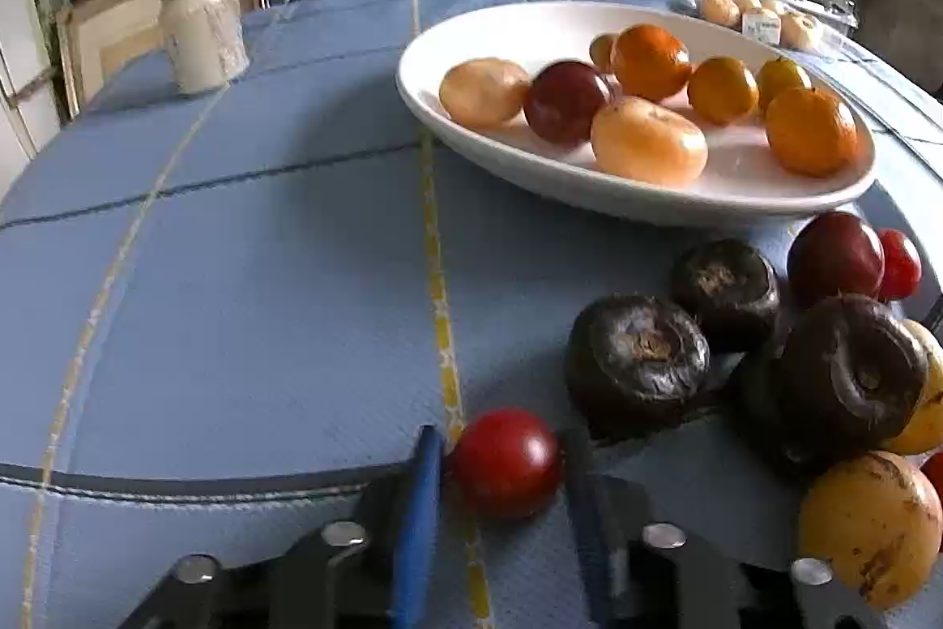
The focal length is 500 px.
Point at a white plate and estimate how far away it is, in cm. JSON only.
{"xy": [743, 181], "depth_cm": 21.2}
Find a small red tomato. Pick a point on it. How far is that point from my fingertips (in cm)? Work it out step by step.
Where the fingertips would meet: at (504, 444), depth ≈ 13.1 cm
Small red tomato: at (504, 463), depth ≈ 10.9 cm
Forward = object depth - fingertip depth = 10.9 - 13.1 = -2.2 cm
Right of the fingertips ≈ 0.0 cm
Down from the fingertips ≈ -0.1 cm
Distance = √(forward² + right² + down²) = √((-2.2)² + 0.0² + (-0.1)²) = 2.2 cm
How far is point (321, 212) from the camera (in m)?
0.209
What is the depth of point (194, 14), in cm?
26.9
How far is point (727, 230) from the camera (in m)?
0.196
